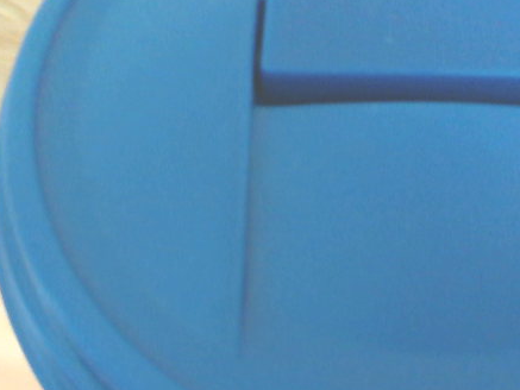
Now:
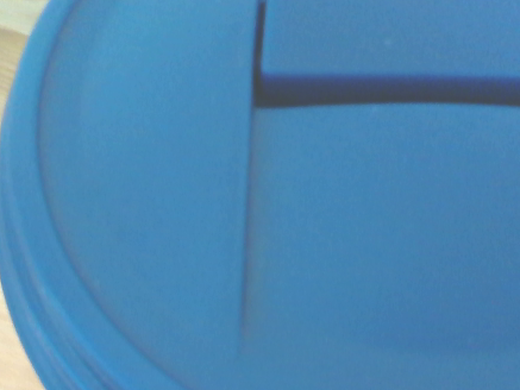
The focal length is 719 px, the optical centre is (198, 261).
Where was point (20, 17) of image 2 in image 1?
out of view
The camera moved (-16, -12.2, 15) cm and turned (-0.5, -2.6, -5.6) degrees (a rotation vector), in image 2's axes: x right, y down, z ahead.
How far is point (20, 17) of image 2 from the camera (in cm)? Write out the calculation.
In image 1: out of view, so can't triangulate
Estimated depth ≈ 44.4 cm
